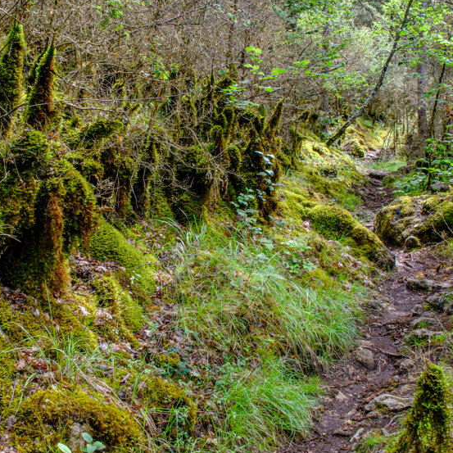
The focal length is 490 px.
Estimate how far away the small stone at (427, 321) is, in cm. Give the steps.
Endpoints: (410, 323), (439, 321)
Physical span ≈ 36.0 cm
Span in pixels = √((439 - 410)² + (323 - 321)²) = 29 px
Distance = focal length × physical span / span in pixels = 490 × 36.0 / 29 = 608.3 cm
